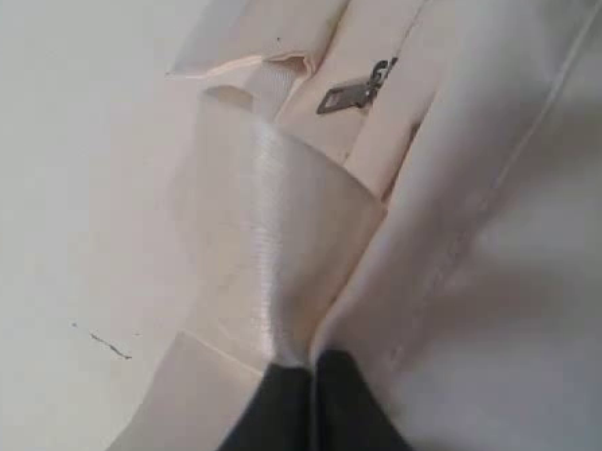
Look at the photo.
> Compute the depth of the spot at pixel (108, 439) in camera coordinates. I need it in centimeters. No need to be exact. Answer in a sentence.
The distance between the lens and the spot at pixel (108, 439) is 41 cm.
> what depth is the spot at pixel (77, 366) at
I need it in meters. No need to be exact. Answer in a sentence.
The spot at pixel (77, 366) appears at a camera distance of 0.42 m.
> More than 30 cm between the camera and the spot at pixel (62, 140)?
yes
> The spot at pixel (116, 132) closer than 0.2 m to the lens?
no
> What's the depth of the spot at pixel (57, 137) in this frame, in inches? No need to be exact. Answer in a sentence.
The distance from the camera to the spot at pixel (57, 137) is 17 in.
